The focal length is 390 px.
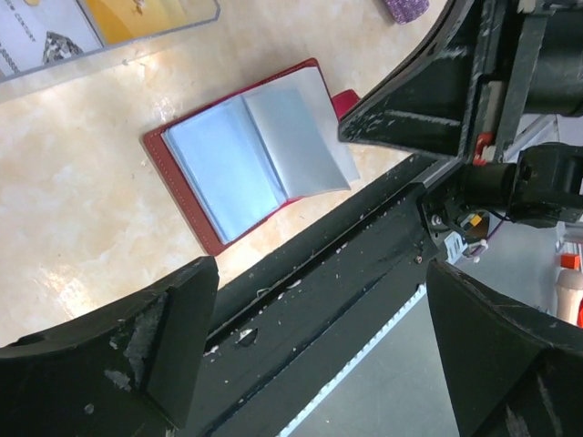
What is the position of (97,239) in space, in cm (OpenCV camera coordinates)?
(-12.8, 1.4, 26.8)

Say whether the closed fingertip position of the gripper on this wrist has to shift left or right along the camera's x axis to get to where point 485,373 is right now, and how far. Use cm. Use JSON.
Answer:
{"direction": "right", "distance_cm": 3.6}

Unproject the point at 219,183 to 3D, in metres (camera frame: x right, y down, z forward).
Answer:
(-0.053, -0.026, 0.298)

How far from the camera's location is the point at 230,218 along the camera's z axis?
30.5 cm

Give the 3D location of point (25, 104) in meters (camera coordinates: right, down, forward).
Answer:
(-0.156, -0.067, 0.240)

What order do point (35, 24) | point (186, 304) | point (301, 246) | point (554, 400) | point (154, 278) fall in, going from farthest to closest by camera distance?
point (301, 246), point (154, 278), point (35, 24), point (186, 304), point (554, 400)

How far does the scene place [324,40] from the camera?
1.180 ft

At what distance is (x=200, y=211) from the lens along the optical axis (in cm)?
30.1

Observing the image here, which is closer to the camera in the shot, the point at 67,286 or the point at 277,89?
the point at 67,286

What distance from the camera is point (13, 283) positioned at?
0.802 feet

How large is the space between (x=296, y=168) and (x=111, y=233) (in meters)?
0.145

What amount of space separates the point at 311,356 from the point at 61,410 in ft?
1.101

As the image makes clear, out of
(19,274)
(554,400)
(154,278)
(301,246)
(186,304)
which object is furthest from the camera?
(301,246)

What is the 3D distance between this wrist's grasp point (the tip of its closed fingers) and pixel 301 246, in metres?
0.228

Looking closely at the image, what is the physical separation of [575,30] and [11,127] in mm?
310

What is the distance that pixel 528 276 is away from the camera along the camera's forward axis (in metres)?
0.650

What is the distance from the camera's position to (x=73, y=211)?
10.20 inches

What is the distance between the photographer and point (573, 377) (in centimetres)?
5.8

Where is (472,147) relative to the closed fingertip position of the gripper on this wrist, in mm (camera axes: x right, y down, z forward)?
(93, -60, 70)

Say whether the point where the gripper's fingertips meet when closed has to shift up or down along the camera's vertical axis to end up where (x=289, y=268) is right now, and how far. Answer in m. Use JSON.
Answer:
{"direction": "down", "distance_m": 0.027}

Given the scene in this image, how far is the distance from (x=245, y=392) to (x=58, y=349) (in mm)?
306

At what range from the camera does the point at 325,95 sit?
316 mm

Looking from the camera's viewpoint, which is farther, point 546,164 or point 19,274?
point 546,164

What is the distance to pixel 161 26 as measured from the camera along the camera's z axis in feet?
0.835

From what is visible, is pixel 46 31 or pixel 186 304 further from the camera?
pixel 46 31

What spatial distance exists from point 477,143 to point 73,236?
10.02 inches

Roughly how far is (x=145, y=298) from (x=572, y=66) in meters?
0.220
